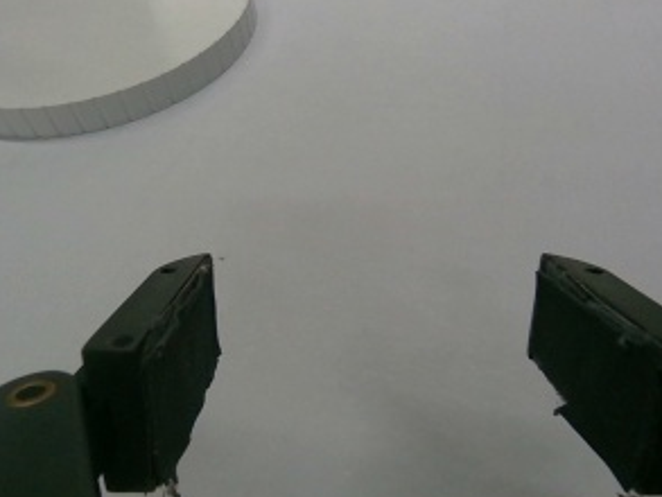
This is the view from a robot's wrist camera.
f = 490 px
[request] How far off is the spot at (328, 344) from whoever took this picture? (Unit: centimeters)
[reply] about 14.9 centimeters
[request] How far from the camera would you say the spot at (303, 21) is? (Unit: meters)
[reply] about 0.261 meters
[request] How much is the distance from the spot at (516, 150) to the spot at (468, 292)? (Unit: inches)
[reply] about 2.8 inches
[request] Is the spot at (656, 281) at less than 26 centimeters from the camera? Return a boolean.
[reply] true
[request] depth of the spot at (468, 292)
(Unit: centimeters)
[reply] about 15.8 centimeters
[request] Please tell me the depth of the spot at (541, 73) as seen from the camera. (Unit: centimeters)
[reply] about 22.5 centimeters
